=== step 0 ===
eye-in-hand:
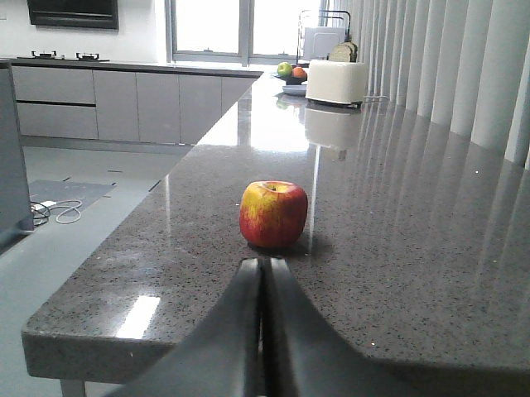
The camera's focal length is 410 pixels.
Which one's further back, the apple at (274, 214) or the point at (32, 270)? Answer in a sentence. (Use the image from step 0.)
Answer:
Of the apple at (274, 214) and the point at (32, 270), the more distant from the viewpoint is the point at (32, 270).
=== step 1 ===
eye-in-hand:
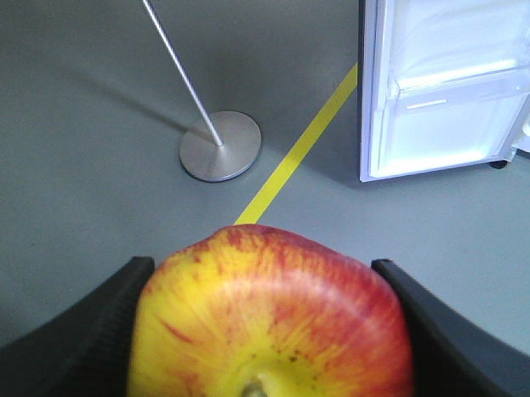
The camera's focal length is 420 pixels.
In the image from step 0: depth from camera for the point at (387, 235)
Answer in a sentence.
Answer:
Seen from the camera, the point at (387, 235) lies at a depth of 48.9 centimetres.
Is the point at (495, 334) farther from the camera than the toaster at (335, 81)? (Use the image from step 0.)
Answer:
No
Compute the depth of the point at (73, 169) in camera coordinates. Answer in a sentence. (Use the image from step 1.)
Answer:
Relative to the camera, the point at (73, 169) sits at a depth of 147.6 centimetres.
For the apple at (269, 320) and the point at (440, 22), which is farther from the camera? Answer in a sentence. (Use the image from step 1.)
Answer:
Of the pair the apple at (269, 320) and the point at (440, 22), the one farther out is the point at (440, 22).
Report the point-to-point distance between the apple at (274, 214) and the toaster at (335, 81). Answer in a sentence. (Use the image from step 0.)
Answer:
The direct distance between the apple at (274, 214) and the toaster at (335, 81) works out to 131.9 centimetres.
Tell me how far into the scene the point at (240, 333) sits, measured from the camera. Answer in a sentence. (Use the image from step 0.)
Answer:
The point at (240, 333) appears at a camera distance of 7.7 centimetres.
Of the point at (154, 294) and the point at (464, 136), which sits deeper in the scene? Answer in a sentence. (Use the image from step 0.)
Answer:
Of the two, the point at (154, 294) and the point at (464, 136), the farther is the point at (464, 136).
